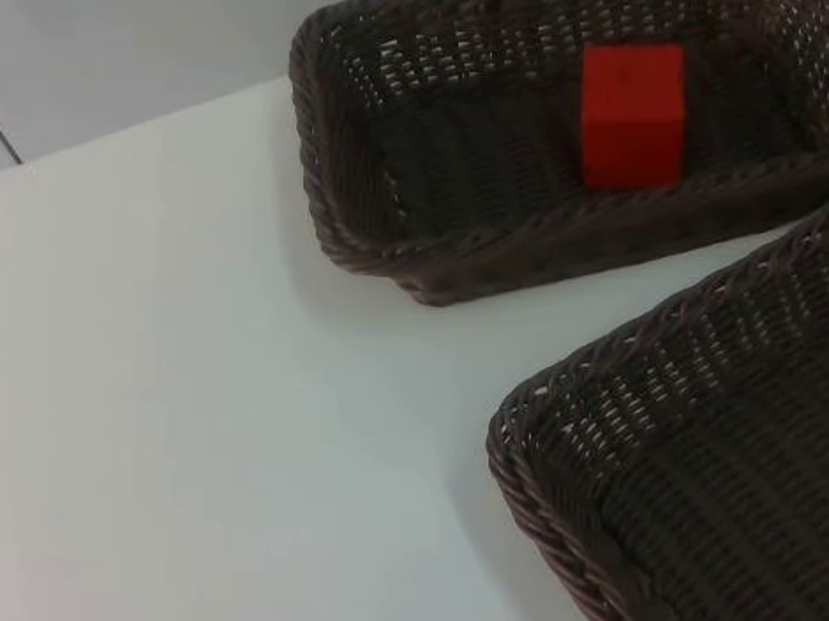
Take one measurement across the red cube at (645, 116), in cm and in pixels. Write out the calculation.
True size ~ 4.9 cm
Edges: (582, 116), (685, 116)
Size in the image = 685 - 582 = 103 px
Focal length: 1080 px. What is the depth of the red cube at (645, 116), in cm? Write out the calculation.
Depth = focal length * true size / size in the image = 1080 * 4.9 / 103 = 51.4 cm
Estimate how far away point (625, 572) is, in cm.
44.5
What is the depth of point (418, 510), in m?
0.500
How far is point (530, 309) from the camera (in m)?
0.554
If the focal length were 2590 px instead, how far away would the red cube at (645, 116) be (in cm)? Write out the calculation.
Depth = focal length * true size / size in the image = 2590 * 4.9 / 103 = 123.2 cm
